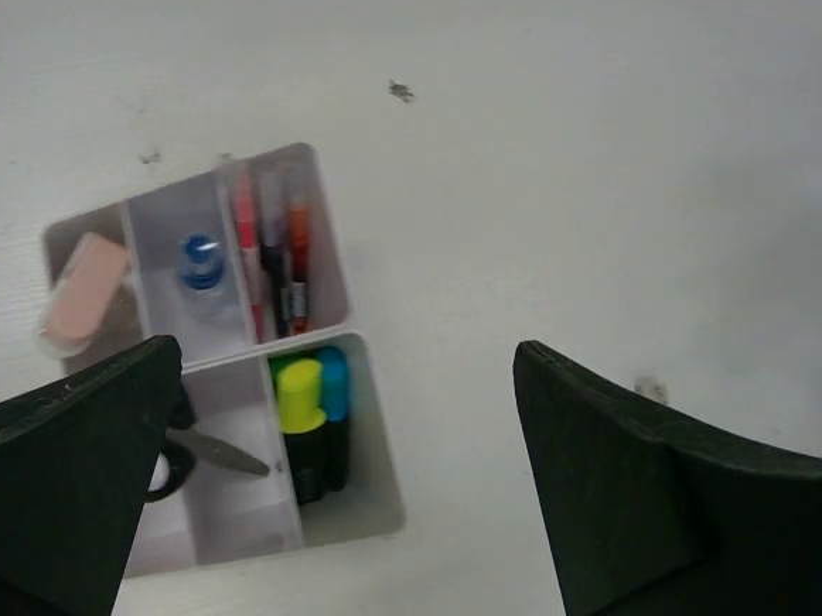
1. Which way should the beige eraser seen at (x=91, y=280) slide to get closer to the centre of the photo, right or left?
right
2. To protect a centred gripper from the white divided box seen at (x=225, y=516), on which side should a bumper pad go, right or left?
left
